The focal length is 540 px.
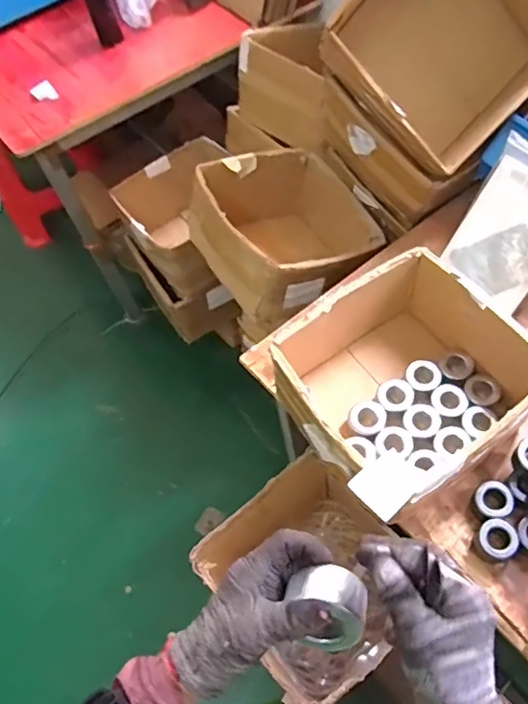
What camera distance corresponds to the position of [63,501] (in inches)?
63.51

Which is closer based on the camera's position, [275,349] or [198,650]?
[198,650]

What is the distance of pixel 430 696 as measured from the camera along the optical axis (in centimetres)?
29.4

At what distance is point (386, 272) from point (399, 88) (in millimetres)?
498

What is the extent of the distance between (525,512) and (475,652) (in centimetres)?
55.1

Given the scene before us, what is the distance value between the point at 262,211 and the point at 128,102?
1.288 ft

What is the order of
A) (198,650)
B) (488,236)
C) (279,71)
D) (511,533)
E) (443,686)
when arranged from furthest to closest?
(279,71) > (488,236) > (511,533) > (198,650) > (443,686)

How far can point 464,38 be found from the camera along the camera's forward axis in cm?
105.5

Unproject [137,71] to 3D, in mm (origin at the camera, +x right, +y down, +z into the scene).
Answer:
(-313, -707, 1536)

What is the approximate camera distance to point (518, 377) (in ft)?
2.597

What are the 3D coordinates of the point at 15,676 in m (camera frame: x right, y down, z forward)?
(-0.624, 0.826, 1.335)

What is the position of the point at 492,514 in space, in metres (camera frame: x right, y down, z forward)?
(0.354, 0.253, 0.775)

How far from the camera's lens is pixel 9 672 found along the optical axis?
1.343m

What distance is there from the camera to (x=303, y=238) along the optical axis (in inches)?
59.32

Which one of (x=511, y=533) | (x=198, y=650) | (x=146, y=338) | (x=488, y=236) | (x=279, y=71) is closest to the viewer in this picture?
(x=198, y=650)

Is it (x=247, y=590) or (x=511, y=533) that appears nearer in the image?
(x=247, y=590)

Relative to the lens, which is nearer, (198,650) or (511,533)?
(198,650)

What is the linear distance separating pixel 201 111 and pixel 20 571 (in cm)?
176.6

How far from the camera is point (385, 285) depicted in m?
0.896

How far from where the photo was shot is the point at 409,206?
43.81 inches

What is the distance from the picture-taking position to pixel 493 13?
3.326ft

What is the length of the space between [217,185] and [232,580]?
3.325 feet

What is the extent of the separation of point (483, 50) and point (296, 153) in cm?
44.6
